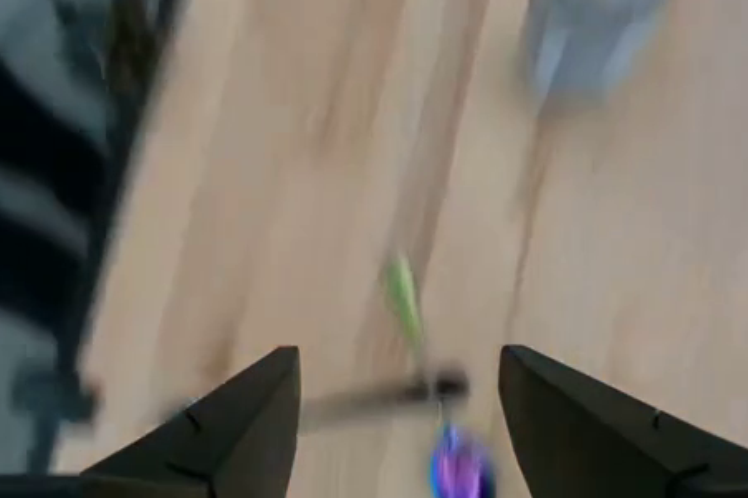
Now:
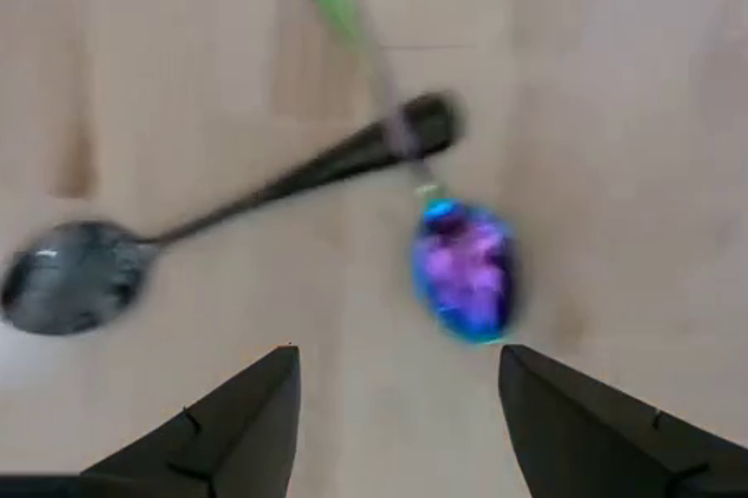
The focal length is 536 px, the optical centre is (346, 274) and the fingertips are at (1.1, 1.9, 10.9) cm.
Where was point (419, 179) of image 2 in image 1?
[439, 413]
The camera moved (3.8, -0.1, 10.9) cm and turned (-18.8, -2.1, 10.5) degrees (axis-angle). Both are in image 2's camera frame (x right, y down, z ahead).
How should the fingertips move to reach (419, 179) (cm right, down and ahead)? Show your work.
In image 1: (439, 413)
Lens distortion: small
Corrected for the turn = (439, 413) rotated by (18.8, 2.1, -10.5) degrees = (464, 215)
Disparity in x = 464 - 419 = 45 px
Pixels from centre = 464 - 346 = 118 px
Depth = (focal length * move right - pixels from centre * move ahead) / disparity = (536 * 3.8 - 118 * 10.9) / 45 = (2036.8 - 1286.2) / 45 = 750.6 / 45 = 16.7 cm
Right of the camera = (x - centre x) * depth / focal length = (419 - 346) * 16.7 / 536 = 2.3 cm
Down from the camera = (y - centre y) * depth / focal length = (179 - 274) * 16.7 / 536 = -3.0 cm
Offset = (right, down, depth) - fingertips = (2.3, -3.0, 16.7) - (1.1, 1.9, 10.9) = (1.2, -4.9, 5.8) cm
Between the fingers? no
